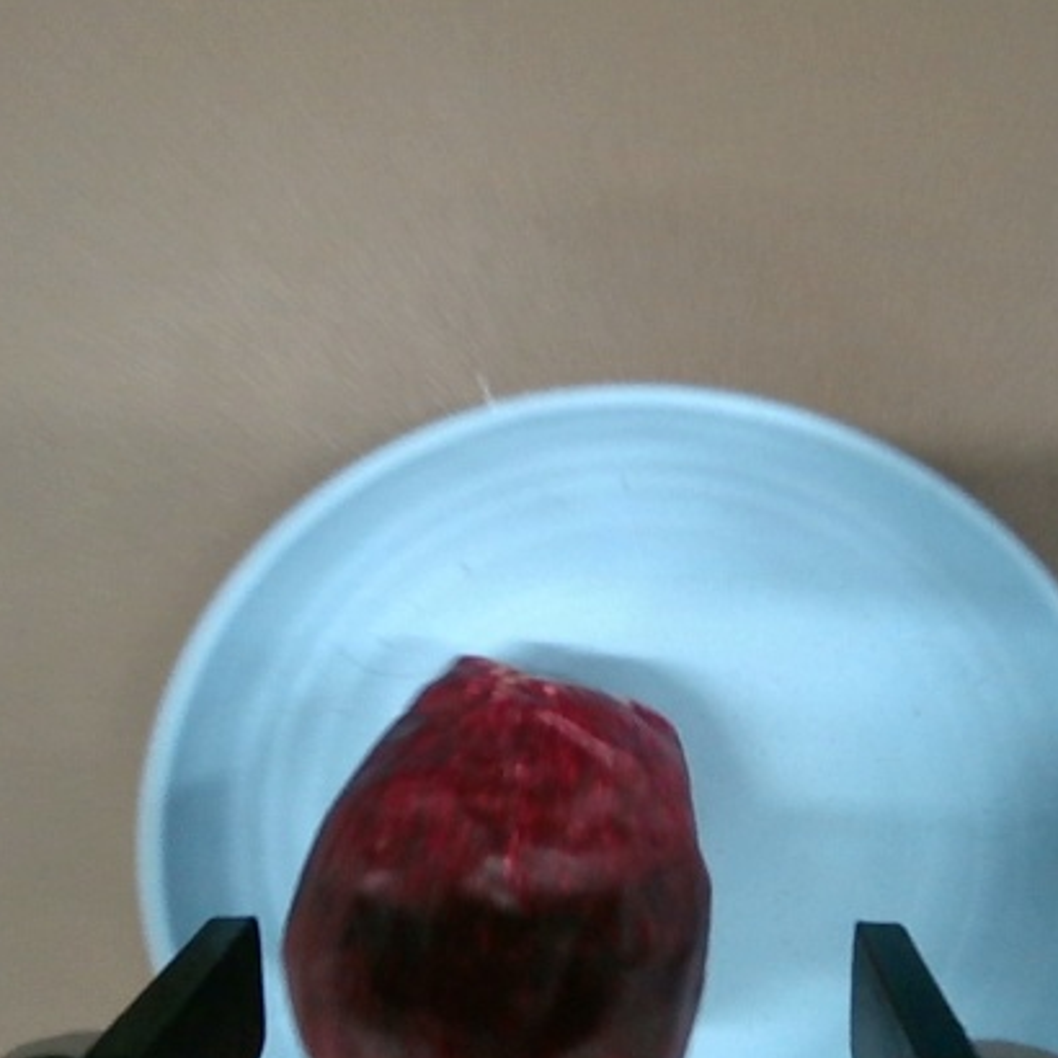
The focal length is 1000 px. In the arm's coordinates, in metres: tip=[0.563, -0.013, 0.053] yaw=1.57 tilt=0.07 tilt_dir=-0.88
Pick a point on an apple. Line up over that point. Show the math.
Apple: at (507, 938)
Going straight down, the gripper lands at: (556, 980)
Gap right in the image ~ -0.003 m
Gap up in the image ~ 0.021 m
Image right, in the arm's axes = (cos(yaw), sin(yaw)) = (cos(1.57), sin(1.57)) = (0.001, 1.000)
Image up, in the arm's axes = (-sin(yaw), cos(yaw)) = (-1.000, 0.001)
Move = gap right * image right + gap up * image up = -0.003 * (0.001, 1.000) + 0.021 * (-1.000, 0.001) = (-0.021, -0.003) m
Goal = tip + move = (0.563, -0.013) + (-0.021, -0.003) = (0.542, -0.016) m
Distance to move = sqrt((-0.021)**2 + (-0.003)**2) = 0.021 m
Lined up before moving (within 0.02 m)? 0.021 >= 0.02, so no
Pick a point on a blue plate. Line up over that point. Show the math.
Blue plate: at (950, 669)
Going straight down, the gripper lands at: (556, 980)
Gap right in the image ~ 0.075 m
Gap up in the image ~ 0.042 m
Image right, in the arm's axes = (cos(yaw), sin(yaw)) = (cos(1.57), sin(1.57)) = (0.001, 1.000)
Image up, in the arm's axes = (-sin(yaw), cos(yaw)) = (-1.000, 0.001)
Move = gap right * image right + gap up * image up = 0.075 * (0.001, 1.000) + 0.042 * (-1.000, 0.001) = (-0.042, 0.075) m
Goal = tip + move = (0.563, -0.013) + (-0.042, 0.075) = (0.521, 0.062) m
Distance to move = sqrt((-0.042)**2 + 0.075**2) = 0.086 m
Lined up before moving (within 0.02 m)? 0.086 >= 0.02, so no
